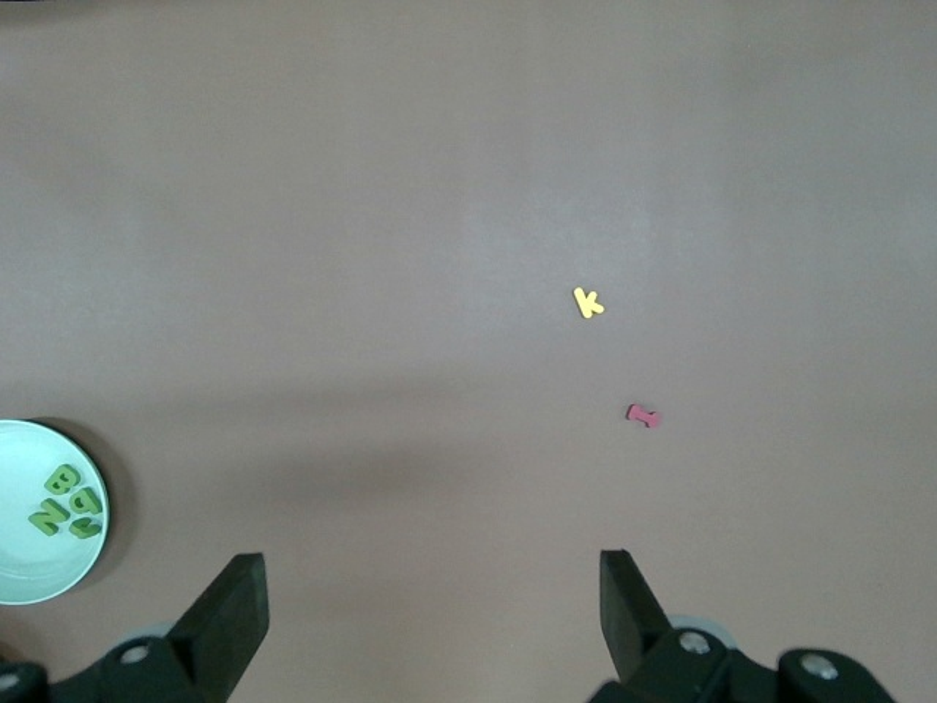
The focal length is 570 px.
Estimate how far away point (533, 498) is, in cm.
62.0
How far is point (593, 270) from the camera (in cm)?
60.2
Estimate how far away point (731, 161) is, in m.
0.59
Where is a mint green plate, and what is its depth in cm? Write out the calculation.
Location: (53, 494)
Endpoints: (54, 431), (54, 596)
Apparent size = 596 - 431 = 165 px
Real size ≈ 17.5 cm
Depth = focal length · real size / apparent size = 570 · 17.5 / 165 = 60.5 cm
